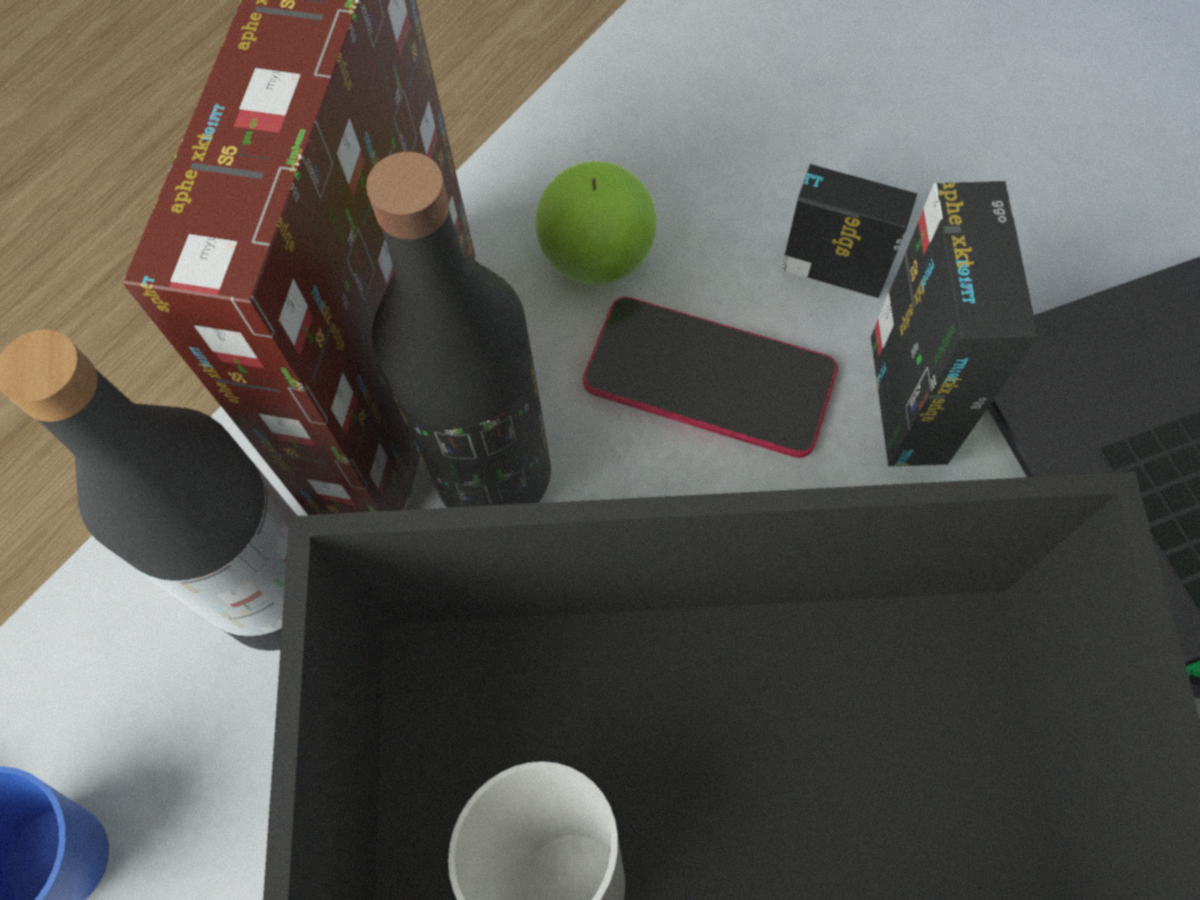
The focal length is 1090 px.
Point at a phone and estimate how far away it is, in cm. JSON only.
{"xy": [711, 376], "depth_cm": 72.0}
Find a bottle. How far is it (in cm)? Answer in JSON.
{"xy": [162, 488], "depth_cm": 47.0}
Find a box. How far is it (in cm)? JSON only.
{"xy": [847, 230], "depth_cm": 69.5}
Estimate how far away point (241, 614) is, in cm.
58.7
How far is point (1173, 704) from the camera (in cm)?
47.1
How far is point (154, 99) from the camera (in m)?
1.894
